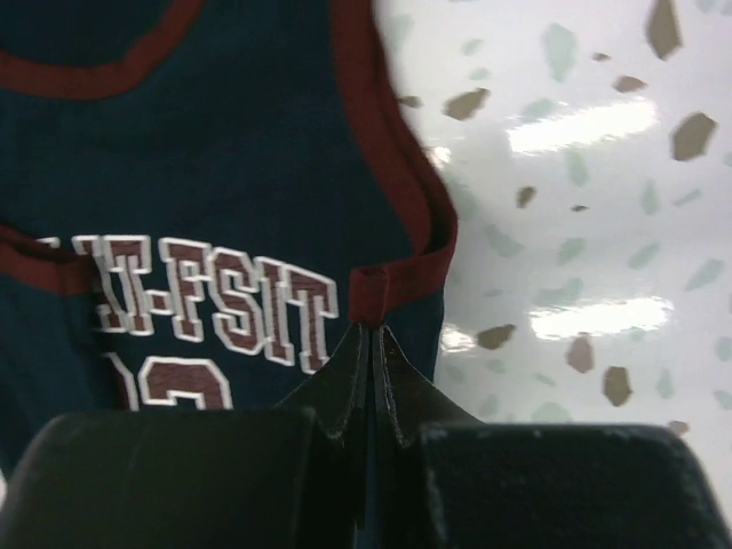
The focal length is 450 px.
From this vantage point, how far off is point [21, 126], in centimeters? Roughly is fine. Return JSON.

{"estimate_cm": 24}

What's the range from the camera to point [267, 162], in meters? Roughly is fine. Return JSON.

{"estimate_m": 0.21}

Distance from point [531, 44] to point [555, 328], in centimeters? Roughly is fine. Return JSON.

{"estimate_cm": 12}

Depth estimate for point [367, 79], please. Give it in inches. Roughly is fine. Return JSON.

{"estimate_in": 8}

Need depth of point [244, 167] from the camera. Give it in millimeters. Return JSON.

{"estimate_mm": 218}

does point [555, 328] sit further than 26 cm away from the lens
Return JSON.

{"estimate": false}

